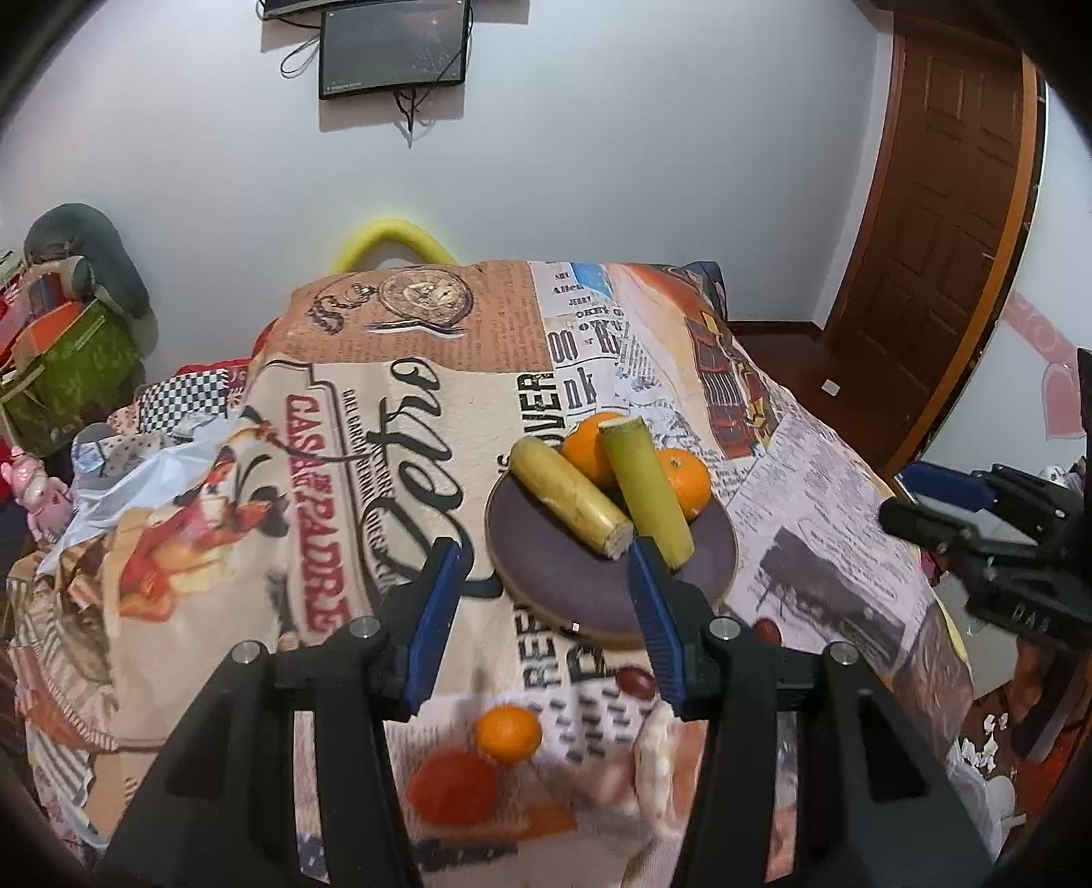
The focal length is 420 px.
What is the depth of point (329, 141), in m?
0.839
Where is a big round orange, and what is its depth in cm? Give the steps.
Pixel: (688, 476)
Opposite edges: (675, 448), (703, 508)
Apparent span = sqrt((703 - 675)**2 + (508 - 448)**2) = 66 px
Actual span ~ 5.3 cm
Distance from the camera = focal length * actual span / apparent span = 420 * 5.3 / 66 = 33.7 cm
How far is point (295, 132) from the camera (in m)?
0.775
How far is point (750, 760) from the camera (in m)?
0.044
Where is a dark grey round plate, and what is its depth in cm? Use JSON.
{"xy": [574, 590], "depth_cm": 27.6}
